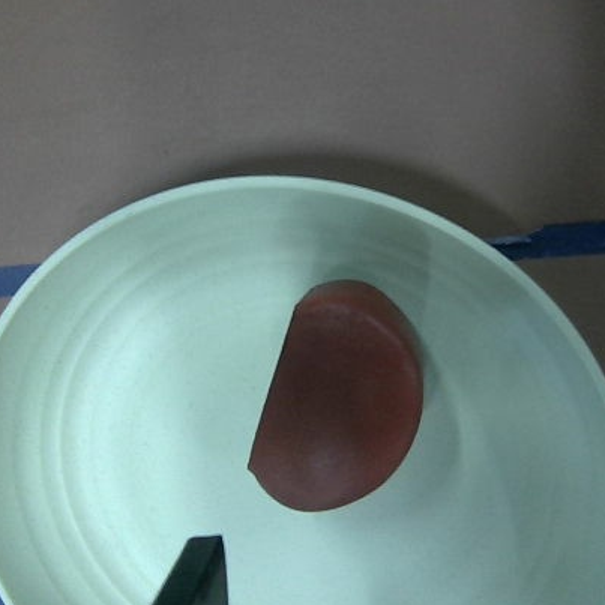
[request] Give the lateral move that would center the gripper on the plate near (126, 367). A rough figure will do. Tell me briefly.
[reply] 93 mm to the left, approximately.
[request] How much reach is still needed along the approach axis to get level with the plate near (126, 367)? A rough figure will do. Tell me briefly.
[reply] 63 mm ahead.
[request] My camera shows the plate near (126, 367); should I move up or down in this frame to point straight at it? Tell me briefly.
[reply] Up.
